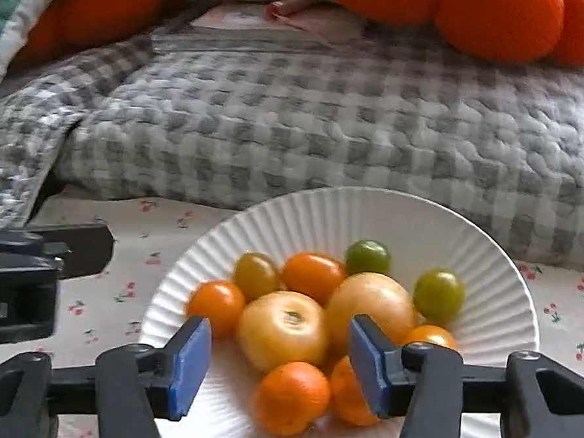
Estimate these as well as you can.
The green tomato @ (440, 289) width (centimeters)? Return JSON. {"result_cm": 2.8}
